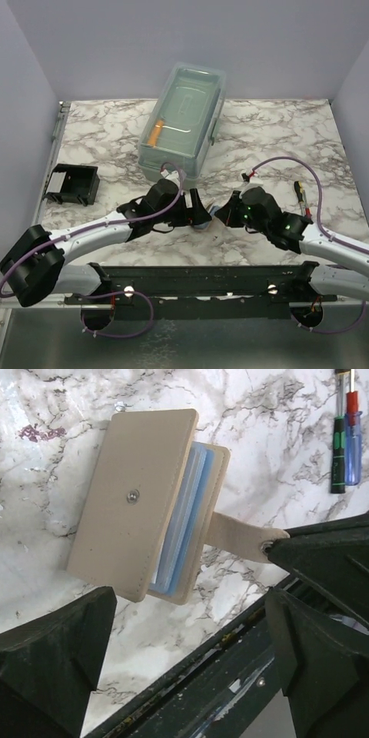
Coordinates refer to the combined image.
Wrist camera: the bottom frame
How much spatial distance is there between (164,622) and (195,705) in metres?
0.107

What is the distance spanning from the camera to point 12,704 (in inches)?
2.97

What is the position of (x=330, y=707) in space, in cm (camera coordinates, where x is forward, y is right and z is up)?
(7.9, 4.0, -4.2)

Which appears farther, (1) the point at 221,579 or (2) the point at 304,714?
(1) the point at 221,579

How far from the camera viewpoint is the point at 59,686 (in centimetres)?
9.8

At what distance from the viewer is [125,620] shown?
236mm

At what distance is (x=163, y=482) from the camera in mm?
167

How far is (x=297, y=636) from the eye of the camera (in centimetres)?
10.8

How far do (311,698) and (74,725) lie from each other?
0.084 m

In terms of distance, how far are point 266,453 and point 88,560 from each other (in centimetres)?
21.5

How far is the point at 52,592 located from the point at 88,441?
100 mm

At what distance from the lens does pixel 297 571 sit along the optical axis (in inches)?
6.00

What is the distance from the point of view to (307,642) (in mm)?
96

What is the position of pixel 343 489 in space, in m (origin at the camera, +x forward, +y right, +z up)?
(0.391, 0.215, 0.085)

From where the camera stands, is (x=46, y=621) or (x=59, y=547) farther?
(x=59, y=547)

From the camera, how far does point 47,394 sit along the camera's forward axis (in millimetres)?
179

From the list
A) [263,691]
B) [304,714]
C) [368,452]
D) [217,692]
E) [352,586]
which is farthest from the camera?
[368,452]
